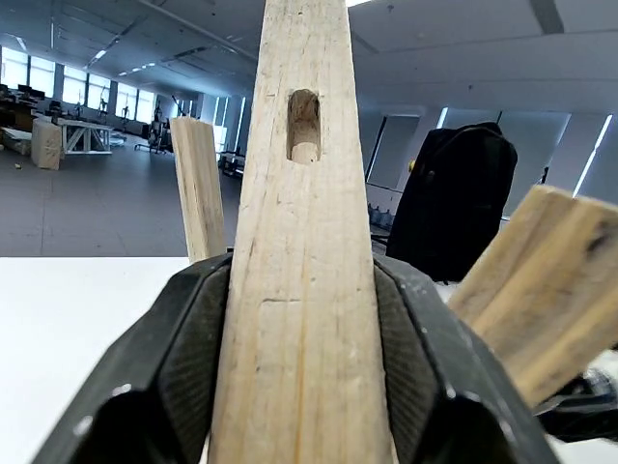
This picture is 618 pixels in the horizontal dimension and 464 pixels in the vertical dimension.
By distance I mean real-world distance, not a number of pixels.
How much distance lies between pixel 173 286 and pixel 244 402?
0.03 metres

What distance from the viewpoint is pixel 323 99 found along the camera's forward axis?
0.335ft

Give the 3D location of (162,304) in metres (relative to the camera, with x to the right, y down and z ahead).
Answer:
(-0.032, 0.013, 0.064)

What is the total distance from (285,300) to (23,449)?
0.24 meters

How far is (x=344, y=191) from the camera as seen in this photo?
0.292ft

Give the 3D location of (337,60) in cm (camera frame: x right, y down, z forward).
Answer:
(1.1, -7.1, 11.1)

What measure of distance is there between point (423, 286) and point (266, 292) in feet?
0.13

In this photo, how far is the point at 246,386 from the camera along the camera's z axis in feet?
0.22

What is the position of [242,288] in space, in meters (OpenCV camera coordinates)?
(-0.017, 0.011, 0.075)

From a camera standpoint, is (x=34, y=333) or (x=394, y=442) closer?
(x=394, y=442)

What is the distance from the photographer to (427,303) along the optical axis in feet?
0.21

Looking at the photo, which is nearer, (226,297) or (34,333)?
(226,297)

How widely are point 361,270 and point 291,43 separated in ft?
0.31

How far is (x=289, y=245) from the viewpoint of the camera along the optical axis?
0.08 m

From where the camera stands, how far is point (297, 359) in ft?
0.22

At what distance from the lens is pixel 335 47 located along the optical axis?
0.11 metres

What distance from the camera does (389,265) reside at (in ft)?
0.26

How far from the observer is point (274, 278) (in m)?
0.08

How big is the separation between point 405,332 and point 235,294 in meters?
0.04

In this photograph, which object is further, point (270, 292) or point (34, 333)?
point (34, 333)

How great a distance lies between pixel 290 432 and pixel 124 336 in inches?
1.56
